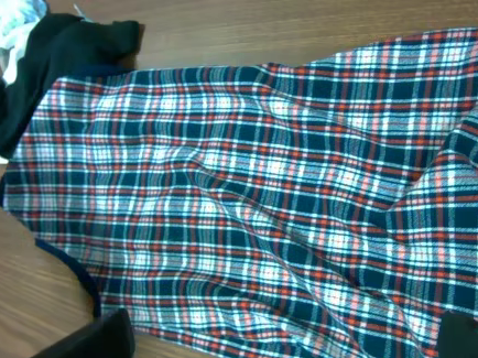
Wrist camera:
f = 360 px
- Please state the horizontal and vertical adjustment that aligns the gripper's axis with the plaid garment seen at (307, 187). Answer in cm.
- 1.3 centimetres to the right, then 8.7 centimetres down.
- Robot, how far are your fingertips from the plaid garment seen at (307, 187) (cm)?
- ~31.4 centimetres.
